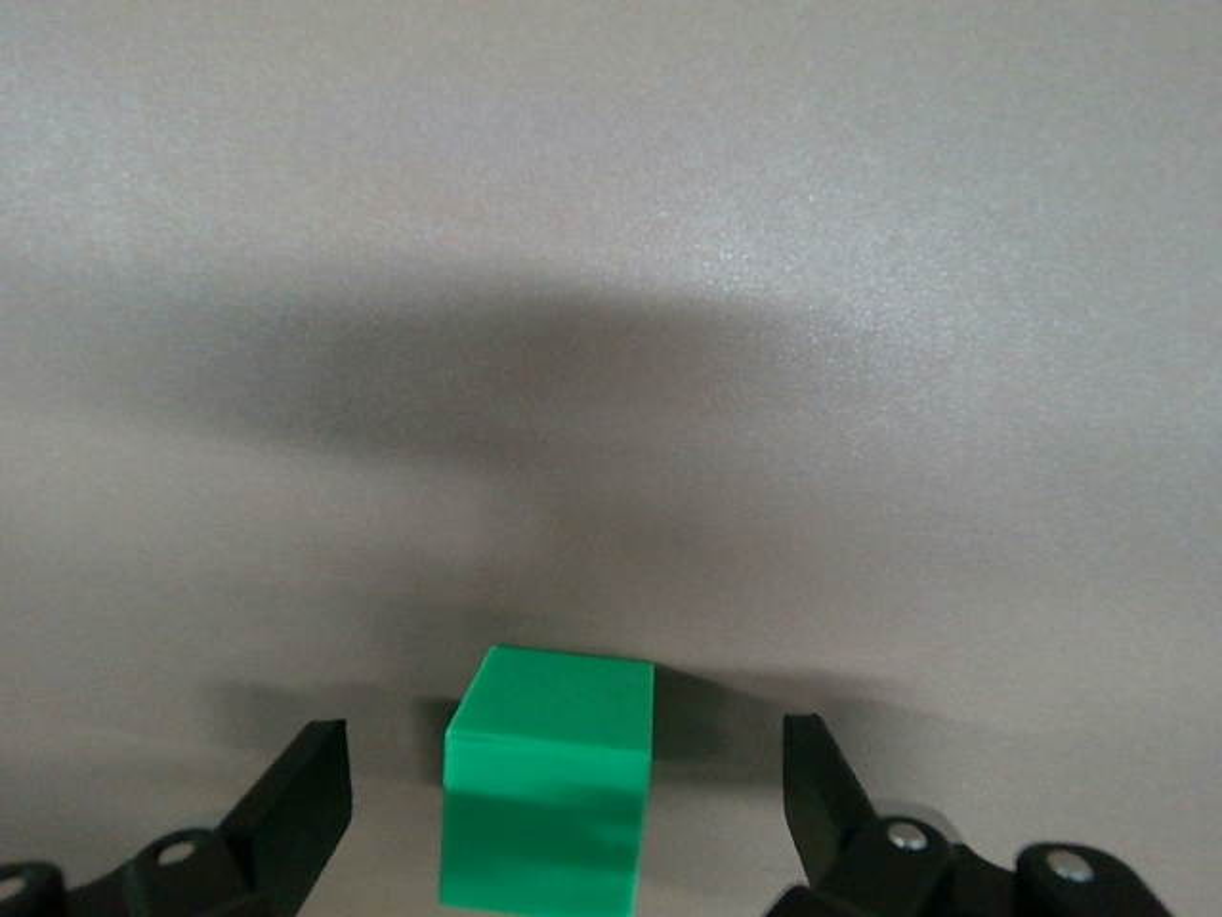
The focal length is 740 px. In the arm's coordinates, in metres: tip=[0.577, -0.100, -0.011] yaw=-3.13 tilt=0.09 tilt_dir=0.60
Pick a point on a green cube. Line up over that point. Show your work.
Green cube: pixel (548, 799)
Going straight down, the gripper lands at: (567, 730)
Error right in the picture ≈ 0.002 m
Error up in the picture ≈ 0.010 m, ignoring height (the point only appears below the landing spot because of the viewpoint)
Picture right, in the arm's axes = (cos(yaw), sin(yaw)) = (cos(-3.13), sin(-3.13)) = (-1.000, -0.012)
Picture up, in the arm's axes = (-sin(yaw), cos(yaw)) = (0.012, -1.000)
Move = error right · picture right + error up · picture up = 0.002 · (-1.000, -0.012) + 0.010 · (0.012, -1.000) = (-0.002, -0.010) m
Target = tip + move = (0.577, -0.100) + (-0.002, -0.010) = (0.575, -0.110) m
Distance to move = √((-0.002)² + (-0.010)²) = 0.010 m
Lined up before the move (within 0.02 m)? 0.010 < 0.02, so yes
